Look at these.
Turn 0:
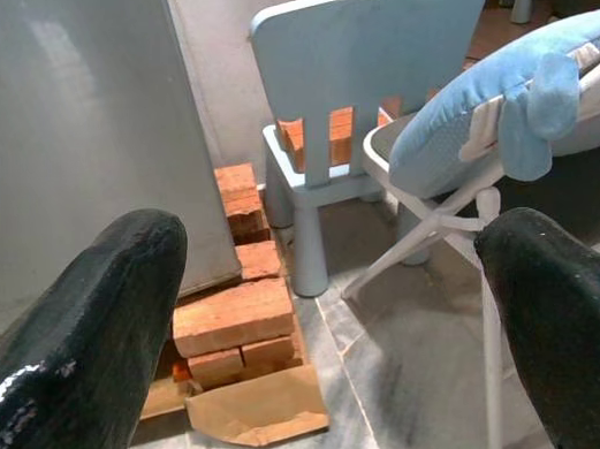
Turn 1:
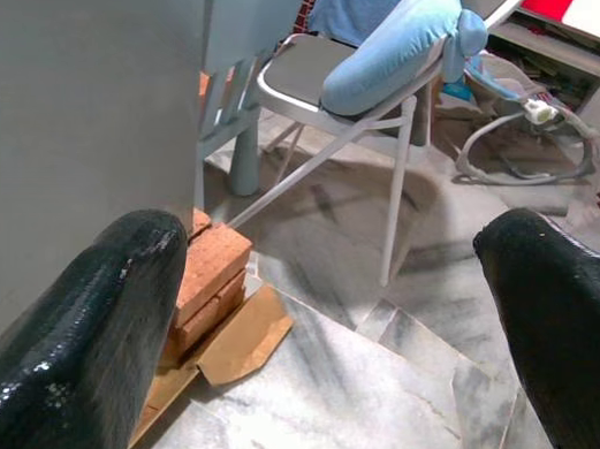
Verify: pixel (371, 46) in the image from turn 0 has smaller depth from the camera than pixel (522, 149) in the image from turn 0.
No

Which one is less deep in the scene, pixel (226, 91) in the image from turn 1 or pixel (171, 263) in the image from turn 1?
Going with pixel (171, 263) in the image from turn 1.

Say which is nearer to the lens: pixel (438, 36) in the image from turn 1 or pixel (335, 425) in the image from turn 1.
Pixel (438, 36) in the image from turn 1 is the nearer one.

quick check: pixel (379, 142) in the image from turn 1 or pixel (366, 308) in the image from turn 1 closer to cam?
Going with pixel (379, 142) in the image from turn 1.

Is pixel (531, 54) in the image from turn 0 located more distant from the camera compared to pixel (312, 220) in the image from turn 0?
No

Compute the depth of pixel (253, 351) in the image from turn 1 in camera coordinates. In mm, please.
About 925 mm.

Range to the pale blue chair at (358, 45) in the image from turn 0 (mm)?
About 701 mm.

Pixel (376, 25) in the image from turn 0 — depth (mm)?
About 687 mm from the camera.

